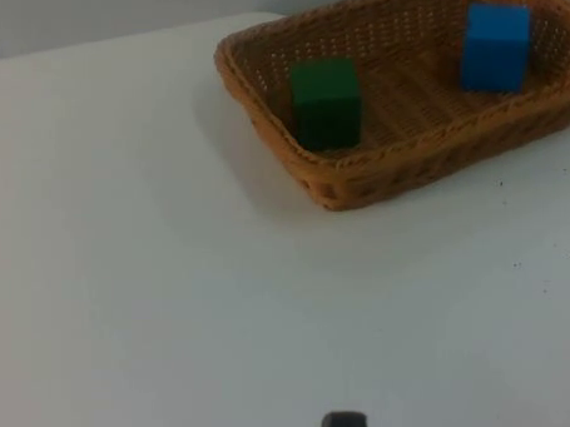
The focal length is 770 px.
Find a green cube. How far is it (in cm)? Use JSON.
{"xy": [326, 103], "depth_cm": 56.7}
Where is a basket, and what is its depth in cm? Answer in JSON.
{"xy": [442, 152], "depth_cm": 55.1}
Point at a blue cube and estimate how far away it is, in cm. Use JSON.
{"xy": [495, 48], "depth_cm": 61.4}
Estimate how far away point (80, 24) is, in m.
0.726
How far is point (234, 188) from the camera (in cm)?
59.7
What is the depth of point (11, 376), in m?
0.486
